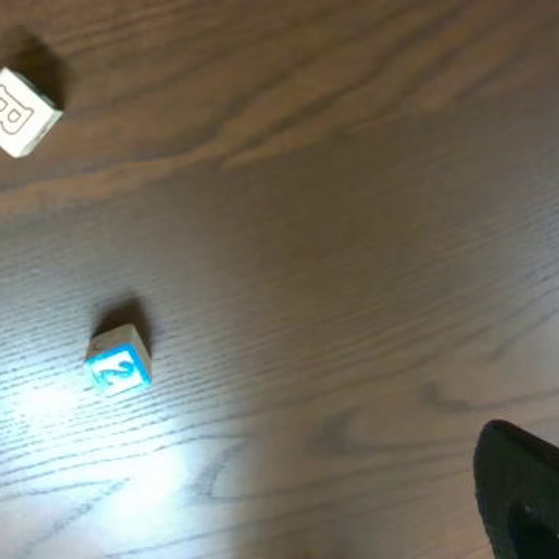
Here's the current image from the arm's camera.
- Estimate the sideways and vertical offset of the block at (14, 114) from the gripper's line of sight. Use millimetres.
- Left 100 mm / up 43 mm.
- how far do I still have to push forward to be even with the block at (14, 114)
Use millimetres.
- Approx. 177 mm.
